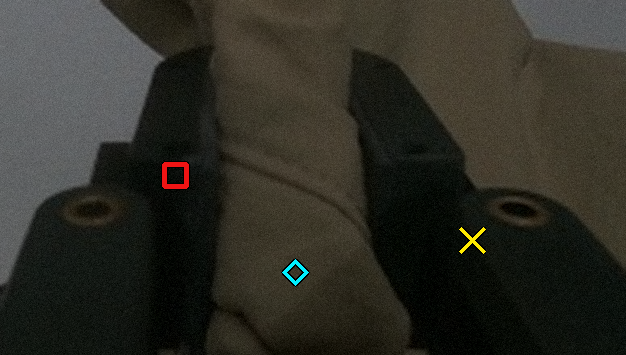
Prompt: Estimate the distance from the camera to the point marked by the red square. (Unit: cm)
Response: It's roughly 8.3 centimeters from the lens.

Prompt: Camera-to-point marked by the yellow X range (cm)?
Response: 7.9 centimeters or so.

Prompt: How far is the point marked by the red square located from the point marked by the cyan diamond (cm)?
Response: Roughly 1.9 centimeters in a straight line.

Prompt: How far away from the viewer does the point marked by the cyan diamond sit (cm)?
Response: About 8.6 centimeters from the camera.

